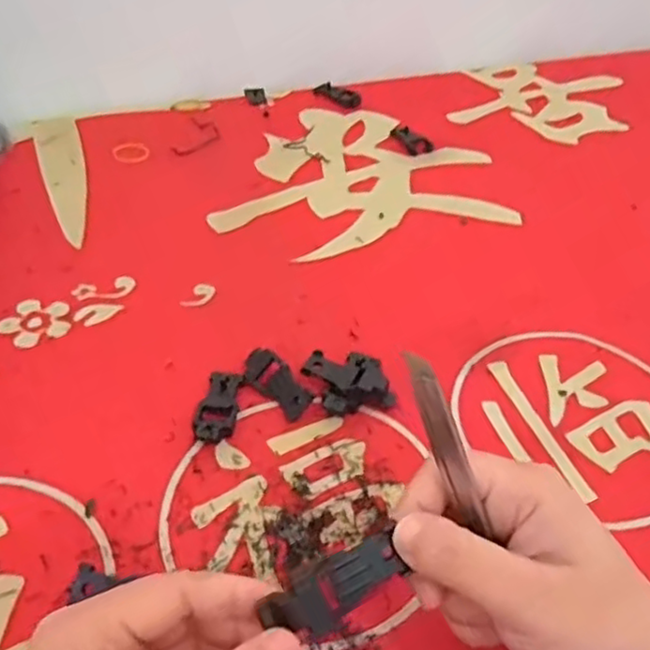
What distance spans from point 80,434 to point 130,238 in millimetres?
183

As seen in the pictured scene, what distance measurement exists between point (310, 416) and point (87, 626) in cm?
18.4

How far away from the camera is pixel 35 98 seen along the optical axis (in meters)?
0.657

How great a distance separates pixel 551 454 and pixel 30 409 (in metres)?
0.291

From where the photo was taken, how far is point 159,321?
430mm

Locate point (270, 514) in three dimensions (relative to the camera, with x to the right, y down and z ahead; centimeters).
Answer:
(-2.7, 9.4, 32.9)

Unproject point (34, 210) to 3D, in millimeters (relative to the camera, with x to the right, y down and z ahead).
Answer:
(-224, -88, 522)

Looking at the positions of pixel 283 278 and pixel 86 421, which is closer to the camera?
pixel 86 421

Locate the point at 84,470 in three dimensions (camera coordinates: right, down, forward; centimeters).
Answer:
(-12.4, 7.5, 34.6)

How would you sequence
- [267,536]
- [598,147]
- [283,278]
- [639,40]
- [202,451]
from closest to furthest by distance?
1. [267,536]
2. [202,451]
3. [283,278]
4. [598,147]
5. [639,40]

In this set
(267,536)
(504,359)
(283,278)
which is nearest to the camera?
(267,536)

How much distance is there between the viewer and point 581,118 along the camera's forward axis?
2.241 feet

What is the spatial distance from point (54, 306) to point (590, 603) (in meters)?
0.365

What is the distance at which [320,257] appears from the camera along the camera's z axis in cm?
49.4

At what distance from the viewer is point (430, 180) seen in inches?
22.91

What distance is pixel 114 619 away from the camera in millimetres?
212

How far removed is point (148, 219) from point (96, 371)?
0.161 m

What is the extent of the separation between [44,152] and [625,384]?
506 millimetres

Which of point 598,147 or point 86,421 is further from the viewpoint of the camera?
point 598,147

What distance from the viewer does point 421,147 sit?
61.5 cm

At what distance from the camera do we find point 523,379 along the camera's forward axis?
40.3cm

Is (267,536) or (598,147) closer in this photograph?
(267,536)

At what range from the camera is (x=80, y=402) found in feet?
1.241
